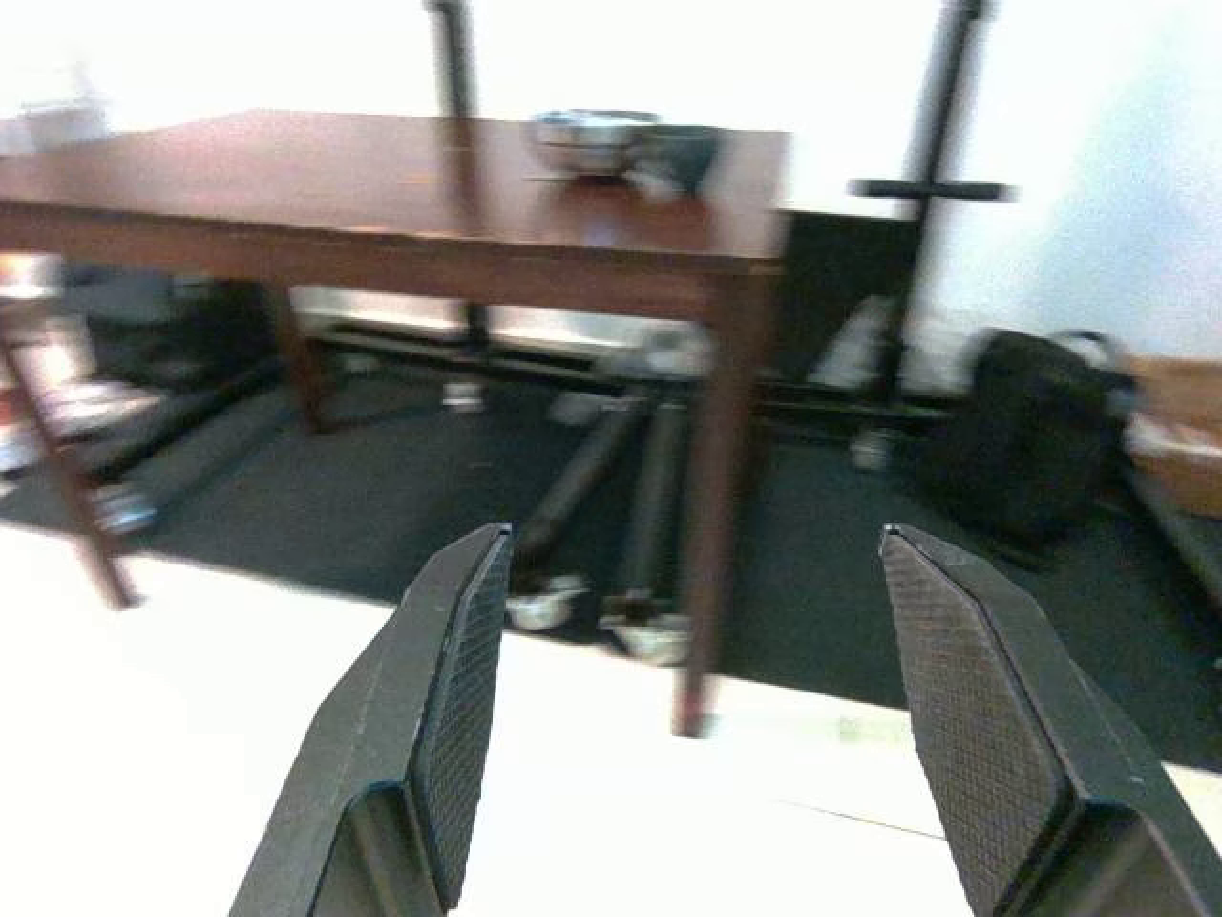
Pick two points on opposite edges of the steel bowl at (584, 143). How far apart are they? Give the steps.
Physical size ≈ 12.8 cm
Edge pixels: (531, 143), (638, 143)
Size in pixels = 638 − 531 = 107 px
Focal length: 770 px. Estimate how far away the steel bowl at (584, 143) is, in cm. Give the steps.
Depth = focal length × physical size / size in pixels = 770 × 12.8 / 107 = 92.1 cm
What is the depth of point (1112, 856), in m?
0.07
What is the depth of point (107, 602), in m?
1.19
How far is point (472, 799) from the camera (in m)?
0.09
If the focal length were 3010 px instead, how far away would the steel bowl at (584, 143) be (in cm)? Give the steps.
Depth = focal length × physical size / size in pixels = 3010 × 12.8 / 107 = 360.1 cm
